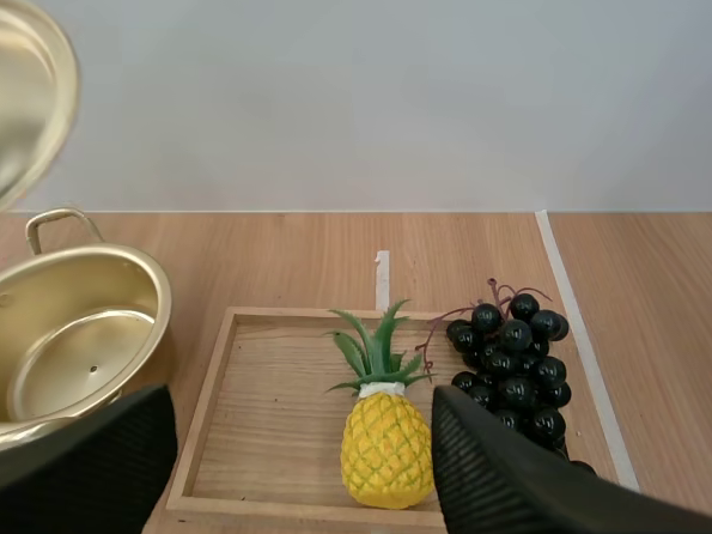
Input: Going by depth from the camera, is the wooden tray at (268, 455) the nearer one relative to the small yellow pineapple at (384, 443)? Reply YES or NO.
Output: NO.
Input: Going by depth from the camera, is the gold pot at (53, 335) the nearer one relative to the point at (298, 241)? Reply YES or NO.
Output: YES.
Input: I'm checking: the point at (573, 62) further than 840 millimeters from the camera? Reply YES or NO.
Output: NO.
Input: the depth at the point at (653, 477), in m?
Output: 0.304 meters.
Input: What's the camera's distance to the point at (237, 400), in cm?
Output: 34.6 centimeters.
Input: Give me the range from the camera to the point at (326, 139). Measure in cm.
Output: 43.5 centimeters.
